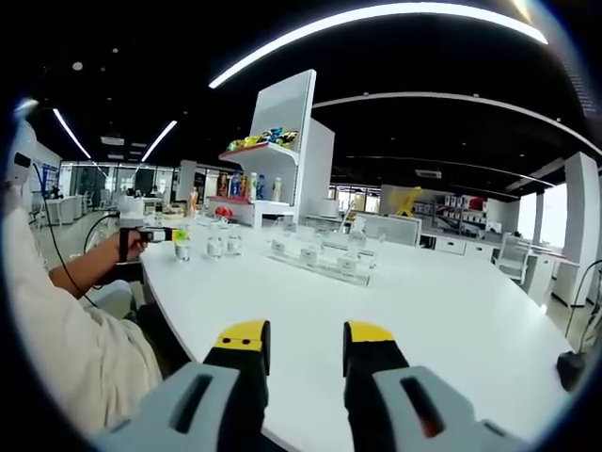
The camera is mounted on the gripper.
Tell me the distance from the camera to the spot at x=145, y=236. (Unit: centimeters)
33.7
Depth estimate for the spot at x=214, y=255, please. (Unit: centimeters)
50.6
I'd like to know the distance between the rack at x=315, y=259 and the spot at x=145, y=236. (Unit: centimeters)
43.2
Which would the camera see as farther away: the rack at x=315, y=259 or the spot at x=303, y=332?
rack at x=315, y=259
